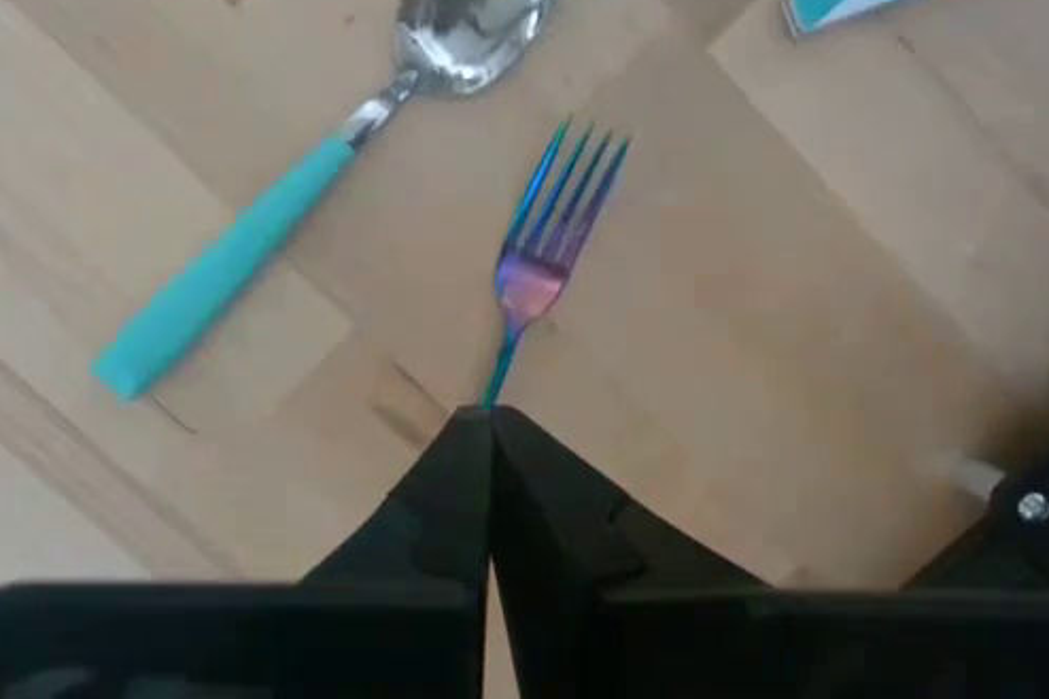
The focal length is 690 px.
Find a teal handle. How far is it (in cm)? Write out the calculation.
Pixel: (183, 309)
Edges: (108, 386), (348, 145)
Size in the image = √((348 - 108)² + (386 - 145)²) = 340 px
True size ≈ 10.9 cm
Distance = focal length × true size / size in the image = 690 × 10.9 / 340 = 22.1 cm
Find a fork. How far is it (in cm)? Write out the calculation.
Pixel: (542, 245)
Edges: (502, 247), (567, 278)
Size in the image = √((567 - 502)² + (278 - 247)²) = 72 px
True size ≈ 2.4 cm
Distance = focal length × true size / size in the image = 690 × 2.4 / 72 = 23.0 cm
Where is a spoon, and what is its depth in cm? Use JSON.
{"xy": [476, 1], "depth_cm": 21.6}
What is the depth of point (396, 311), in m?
0.24
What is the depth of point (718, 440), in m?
0.24
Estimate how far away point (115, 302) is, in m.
0.24
